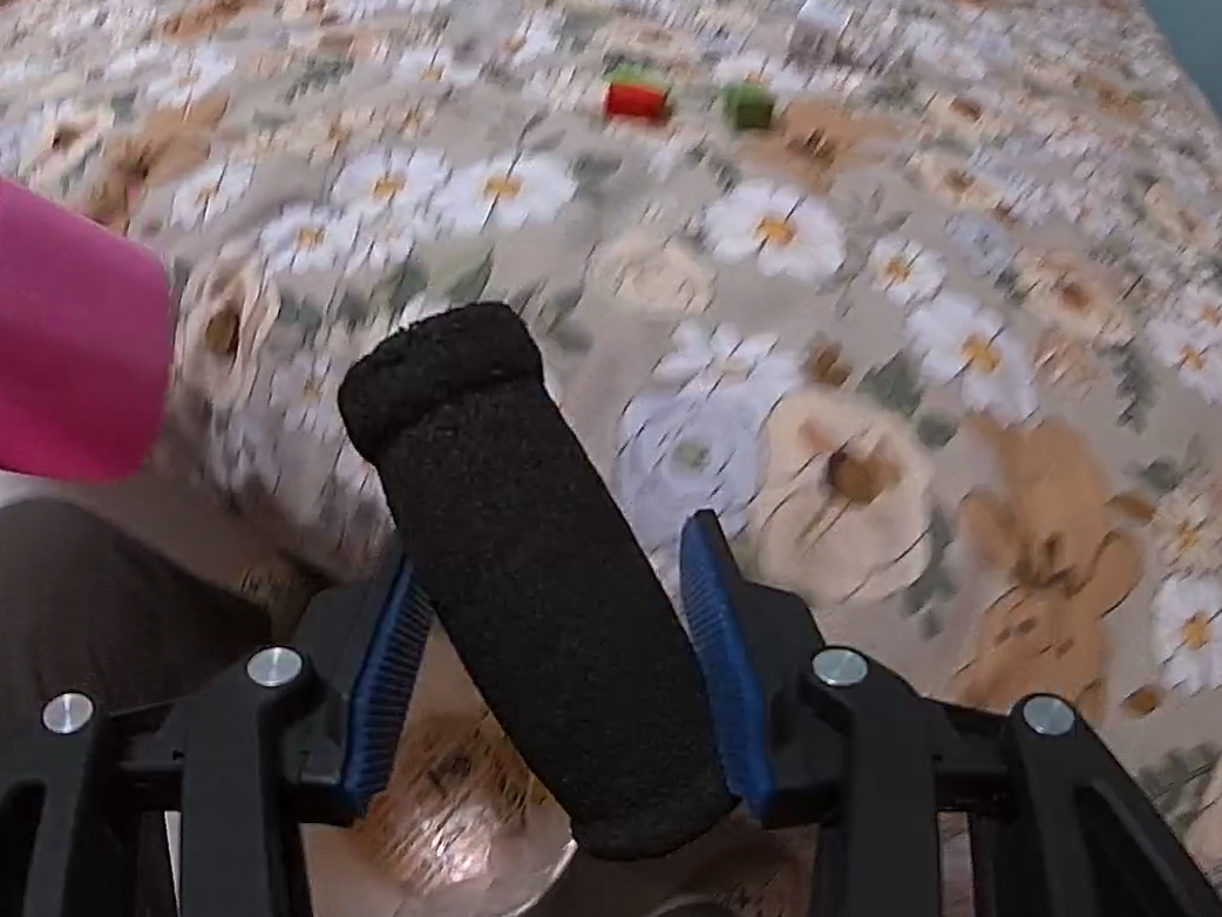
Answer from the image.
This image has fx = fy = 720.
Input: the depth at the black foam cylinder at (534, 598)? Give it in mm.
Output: From where the picture was taken, the black foam cylinder at (534, 598) is about 93 mm away.
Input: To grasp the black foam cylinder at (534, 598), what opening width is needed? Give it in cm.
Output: Width-wise, the black foam cylinder at (534, 598) comes in at 3.0 cm.
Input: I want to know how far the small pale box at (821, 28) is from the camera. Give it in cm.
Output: The distance from the camera to the small pale box at (821, 28) is 57.7 cm.
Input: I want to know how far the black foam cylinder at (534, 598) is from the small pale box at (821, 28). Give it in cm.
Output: Measured point to point, the black foam cylinder at (534, 598) and the small pale box at (821, 28) are 63.2 cm apart.
